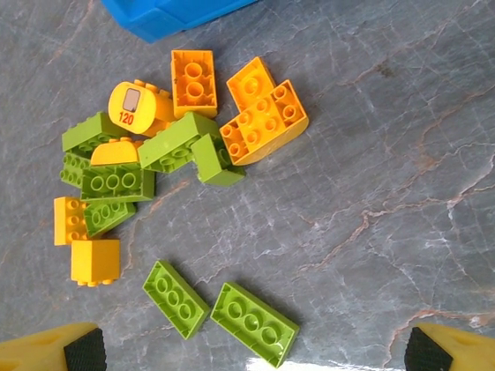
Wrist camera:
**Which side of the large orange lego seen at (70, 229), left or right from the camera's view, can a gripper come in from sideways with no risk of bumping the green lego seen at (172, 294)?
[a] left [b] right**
[a]

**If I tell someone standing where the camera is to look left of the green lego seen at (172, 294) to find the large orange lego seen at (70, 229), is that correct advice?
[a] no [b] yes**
[b]

